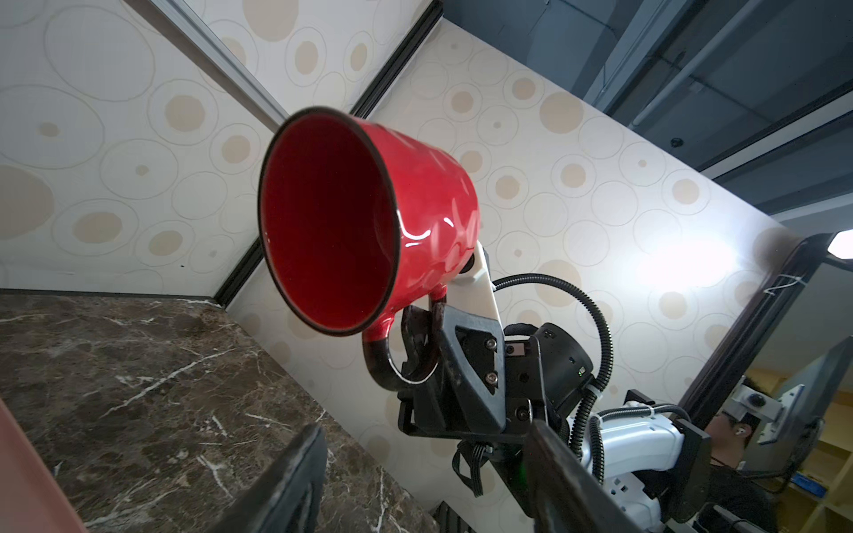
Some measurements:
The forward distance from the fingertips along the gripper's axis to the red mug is 4 centimeters.
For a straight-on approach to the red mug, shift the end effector 0 centimeters left and 5 centimeters up.
